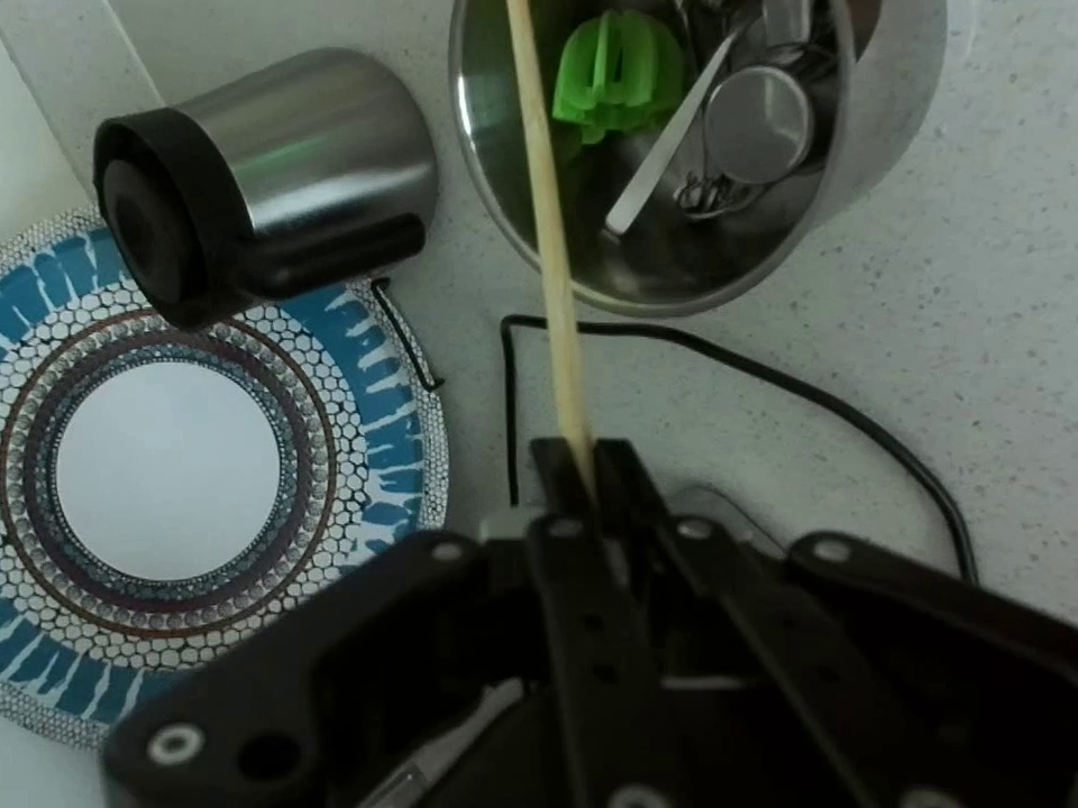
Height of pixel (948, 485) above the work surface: 0.0 cm
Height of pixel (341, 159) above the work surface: 6.7 cm
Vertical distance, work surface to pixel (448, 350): 0.0 cm
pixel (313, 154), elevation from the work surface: 8.3 cm
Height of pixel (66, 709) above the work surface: 31.1 cm
